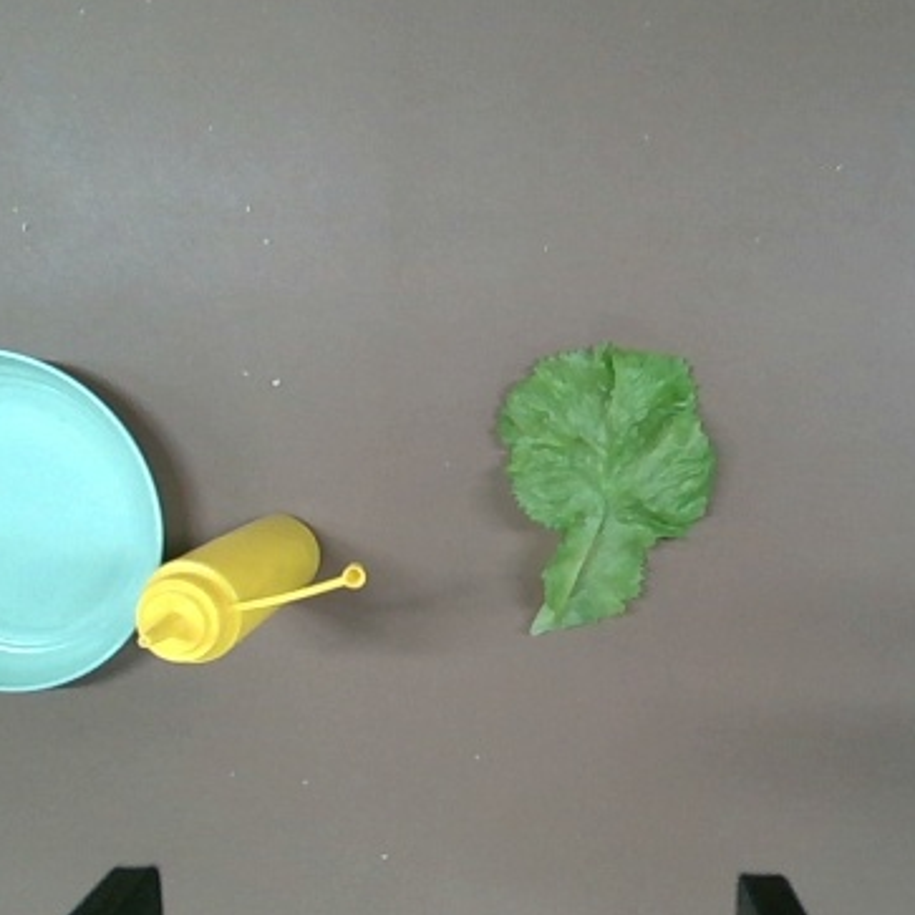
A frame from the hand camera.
- If someone pokes the left side of the yellow squeeze bottle at column 225, row 593 from the camera's perspective, does it slide closer or farther with respect to the lettuce leaf? Format: JSON
- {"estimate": "closer"}
- Starting at the lettuce leaf in the picture, which direction, right or left, leads horizontally to the yellow squeeze bottle at column 225, row 593? Format: JSON
- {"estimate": "left"}
